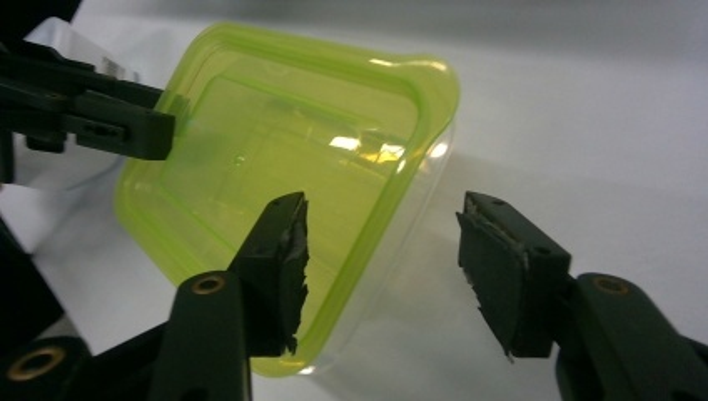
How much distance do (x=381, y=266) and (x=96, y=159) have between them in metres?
0.251

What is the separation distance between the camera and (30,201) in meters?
0.348

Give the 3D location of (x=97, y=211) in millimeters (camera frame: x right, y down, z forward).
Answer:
(-203, 9, 286)

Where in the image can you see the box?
[293,167]

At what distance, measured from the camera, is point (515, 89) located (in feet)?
0.489

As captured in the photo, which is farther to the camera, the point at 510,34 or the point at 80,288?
the point at 80,288

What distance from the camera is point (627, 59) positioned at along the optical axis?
131 millimetres

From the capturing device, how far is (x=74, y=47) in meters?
0.264

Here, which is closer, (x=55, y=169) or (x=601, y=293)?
(x=601, y=293)

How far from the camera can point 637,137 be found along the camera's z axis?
123 millimetres

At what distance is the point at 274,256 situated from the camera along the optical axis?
0.232 ft

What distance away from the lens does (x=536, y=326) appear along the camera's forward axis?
0.073m

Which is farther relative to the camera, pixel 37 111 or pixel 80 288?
pixel 80 288

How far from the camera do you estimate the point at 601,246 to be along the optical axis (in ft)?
0.393

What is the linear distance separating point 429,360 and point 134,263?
0.209 m

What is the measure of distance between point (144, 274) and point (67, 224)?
0.126m

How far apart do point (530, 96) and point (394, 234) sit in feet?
0.257

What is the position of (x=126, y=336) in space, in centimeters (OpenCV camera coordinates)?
(-14.3, 8.6, 22.7)
